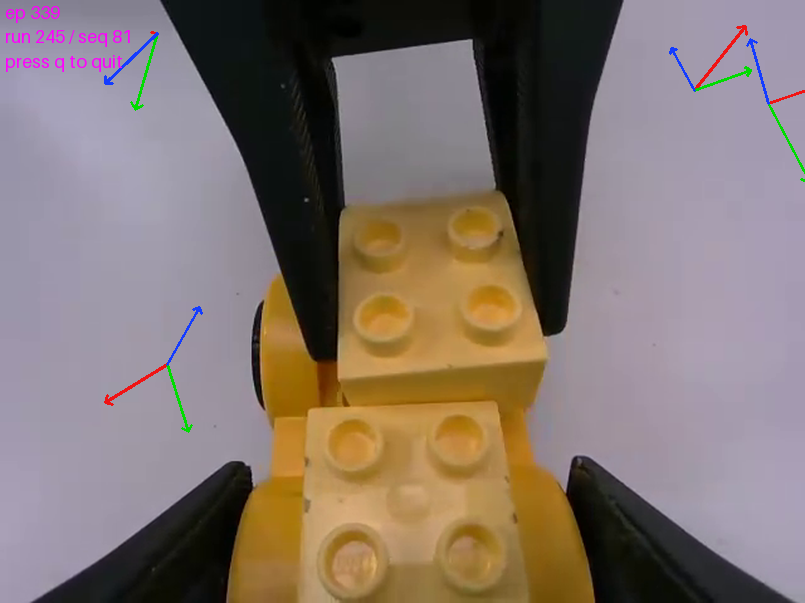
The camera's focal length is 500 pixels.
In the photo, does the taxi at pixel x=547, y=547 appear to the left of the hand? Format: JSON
{"estimate": false}
